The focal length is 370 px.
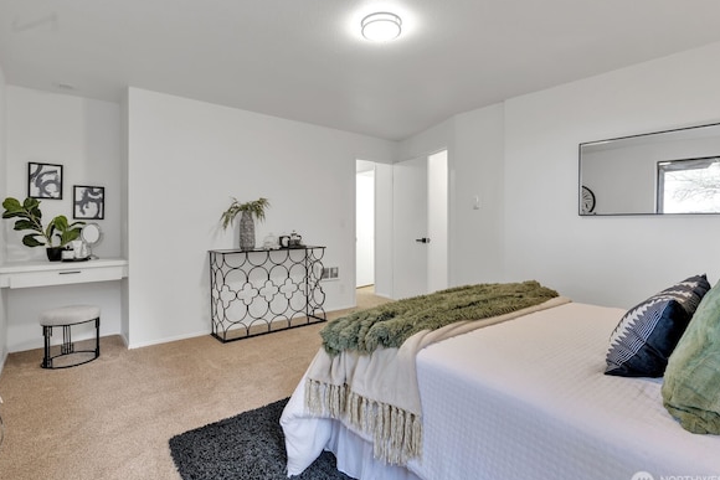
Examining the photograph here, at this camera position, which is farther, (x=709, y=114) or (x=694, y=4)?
(x=709, y=114)

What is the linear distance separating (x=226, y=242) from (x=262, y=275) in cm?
55

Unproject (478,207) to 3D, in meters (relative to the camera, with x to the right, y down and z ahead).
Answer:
(1.23, -0.34, 3.94)

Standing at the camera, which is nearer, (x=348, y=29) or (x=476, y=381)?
(x=476, y=381)

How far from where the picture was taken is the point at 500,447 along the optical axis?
3.71 ft

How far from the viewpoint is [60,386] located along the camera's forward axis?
98.9 inches

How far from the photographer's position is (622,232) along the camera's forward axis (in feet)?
9.72

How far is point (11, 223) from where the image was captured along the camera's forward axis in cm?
314

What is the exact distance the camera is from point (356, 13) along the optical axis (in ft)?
6.97

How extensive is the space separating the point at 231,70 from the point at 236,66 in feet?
0.30

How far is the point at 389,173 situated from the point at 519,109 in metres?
2.36

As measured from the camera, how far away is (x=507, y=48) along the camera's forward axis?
102 inches

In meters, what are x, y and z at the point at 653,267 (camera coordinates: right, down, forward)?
(2.14, 0.20, 2.81)

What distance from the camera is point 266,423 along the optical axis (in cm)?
205

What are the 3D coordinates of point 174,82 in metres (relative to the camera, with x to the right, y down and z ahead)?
(-1.58, -1.34, 3.11)

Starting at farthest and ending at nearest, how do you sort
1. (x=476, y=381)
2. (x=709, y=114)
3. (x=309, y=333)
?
(x=309, y=333)
(x=709, y=114)
(x=476, y=381)

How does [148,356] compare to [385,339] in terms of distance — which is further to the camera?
[148,356]

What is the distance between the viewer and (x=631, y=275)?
291 cm

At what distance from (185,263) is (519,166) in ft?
10.8

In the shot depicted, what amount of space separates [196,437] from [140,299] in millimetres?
1870

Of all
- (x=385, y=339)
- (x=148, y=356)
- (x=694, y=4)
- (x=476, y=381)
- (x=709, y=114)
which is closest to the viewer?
(x=476, y=381)

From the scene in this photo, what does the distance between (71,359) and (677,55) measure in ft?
16.8

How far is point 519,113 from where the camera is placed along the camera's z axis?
138 inches
